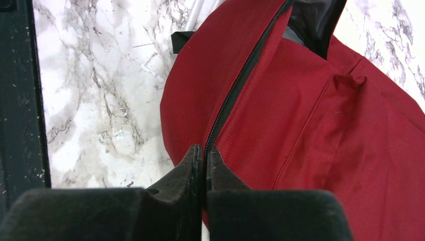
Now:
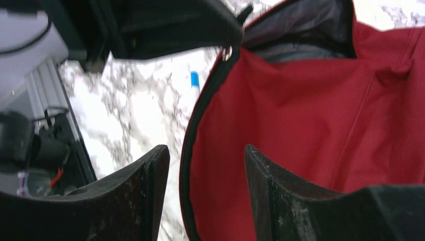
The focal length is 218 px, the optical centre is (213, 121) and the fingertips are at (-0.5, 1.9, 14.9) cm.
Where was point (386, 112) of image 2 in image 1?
[337, 108]
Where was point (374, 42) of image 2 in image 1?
[334, 51]
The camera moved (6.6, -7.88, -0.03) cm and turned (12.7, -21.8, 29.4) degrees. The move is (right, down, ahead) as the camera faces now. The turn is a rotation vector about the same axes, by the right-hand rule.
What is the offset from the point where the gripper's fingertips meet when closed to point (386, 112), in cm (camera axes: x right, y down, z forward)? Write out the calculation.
Match in image 1: (337, 108)
Lens distortion: small
With the camera's turn undone = (337, 108) rotated by (-12.7, 21.8, -29.4) degrees = (455, 54)
Disparity in x = 455 - 386 = 69 px
Pixels from centre = 455 - 213 = 242 px
Depth = (focal length × move right - pixels from centre × move ahead) / disparity = (218 × 6.6 - 242 × (-0.03)) / 69 = (1438.8 - (-7.26)) / 69 = 1446.06 / 69 = 21.0 cm
Right of the camera ≈ 16.9 cm
Down from the camera ≈ -0.9 cm
From the fingertips = (right, down, depth) - fingertips = (16.9, -0.9, 21.0) - (-0.5, 1.9, 14.9) = (17.4, -2.8, 6.1) cm
Between the fingers? no
